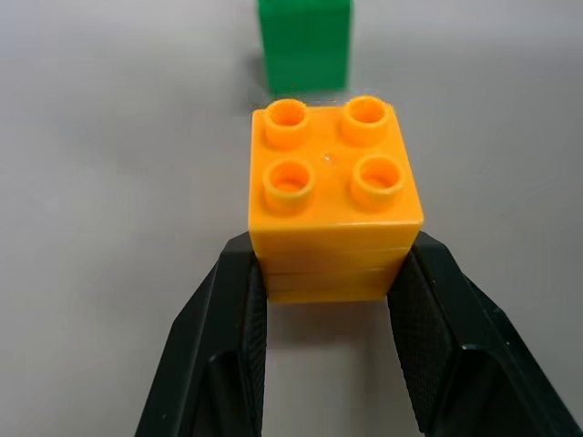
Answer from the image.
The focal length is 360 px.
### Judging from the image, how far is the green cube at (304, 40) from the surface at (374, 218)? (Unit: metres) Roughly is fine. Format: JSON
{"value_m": 0.08}

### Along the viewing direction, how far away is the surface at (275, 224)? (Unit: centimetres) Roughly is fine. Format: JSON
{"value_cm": 7}

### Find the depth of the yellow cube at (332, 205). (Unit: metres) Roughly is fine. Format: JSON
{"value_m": 0.07}

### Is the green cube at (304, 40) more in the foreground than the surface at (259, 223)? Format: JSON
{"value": false}

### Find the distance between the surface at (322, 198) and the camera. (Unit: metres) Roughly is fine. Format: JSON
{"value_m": 0.07}

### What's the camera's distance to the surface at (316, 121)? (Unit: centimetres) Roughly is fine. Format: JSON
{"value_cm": 8}

